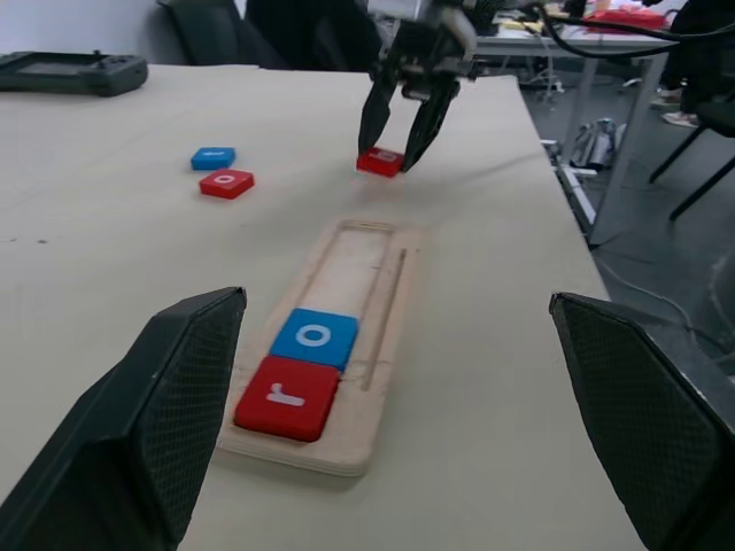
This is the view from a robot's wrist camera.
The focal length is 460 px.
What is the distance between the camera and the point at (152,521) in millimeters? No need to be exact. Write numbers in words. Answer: sixty-three millimetres
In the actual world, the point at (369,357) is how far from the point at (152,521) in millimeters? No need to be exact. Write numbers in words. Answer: one hundred thirty-six millimetres
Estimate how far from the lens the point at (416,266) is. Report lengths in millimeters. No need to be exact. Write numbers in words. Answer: two hundred sixty millimetres
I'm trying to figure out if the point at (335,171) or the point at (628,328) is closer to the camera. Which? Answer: the point at (628,328)
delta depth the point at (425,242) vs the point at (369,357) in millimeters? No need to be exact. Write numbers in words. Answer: eighty-eight millimetres
